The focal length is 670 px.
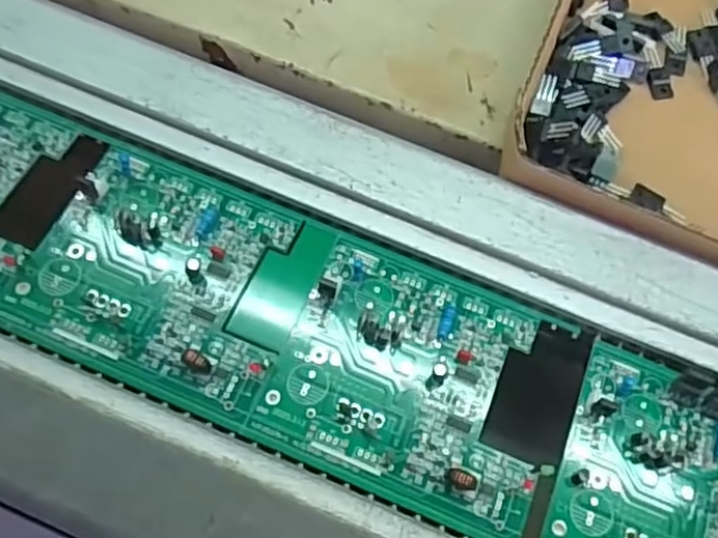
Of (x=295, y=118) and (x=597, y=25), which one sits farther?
(x=597, y=25)

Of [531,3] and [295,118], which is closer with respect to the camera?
[295,118]

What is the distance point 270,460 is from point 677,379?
166 millimetres

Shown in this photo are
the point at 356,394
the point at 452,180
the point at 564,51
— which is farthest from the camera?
the point at 564,51

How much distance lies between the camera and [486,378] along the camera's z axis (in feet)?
0.88

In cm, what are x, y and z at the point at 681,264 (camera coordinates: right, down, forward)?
(13.6, -0.2, 27.9)

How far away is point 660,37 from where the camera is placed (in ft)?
1.09

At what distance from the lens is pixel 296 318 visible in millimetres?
273

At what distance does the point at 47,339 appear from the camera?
26.4 centimetres

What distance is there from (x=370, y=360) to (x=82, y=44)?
198mm

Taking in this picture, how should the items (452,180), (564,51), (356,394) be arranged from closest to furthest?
(356,394) → (452,180) → (564,51)

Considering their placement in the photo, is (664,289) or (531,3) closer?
(664,289)

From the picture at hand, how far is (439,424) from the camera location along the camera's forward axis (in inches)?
10.16

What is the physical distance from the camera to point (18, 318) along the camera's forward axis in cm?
26.6

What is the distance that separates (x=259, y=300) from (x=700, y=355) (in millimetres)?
182

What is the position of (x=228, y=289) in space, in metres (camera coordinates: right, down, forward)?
(-0.054, 0.009, 0.276)

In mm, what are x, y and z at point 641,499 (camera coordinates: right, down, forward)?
(108, 88, 253)

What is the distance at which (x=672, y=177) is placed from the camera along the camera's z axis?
310 mm

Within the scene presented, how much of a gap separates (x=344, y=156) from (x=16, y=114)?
0.493ft

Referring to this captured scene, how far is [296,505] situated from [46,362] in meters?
0.11

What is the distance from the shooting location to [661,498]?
25.4cm

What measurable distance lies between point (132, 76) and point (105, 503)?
183mm

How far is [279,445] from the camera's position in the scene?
0.25m
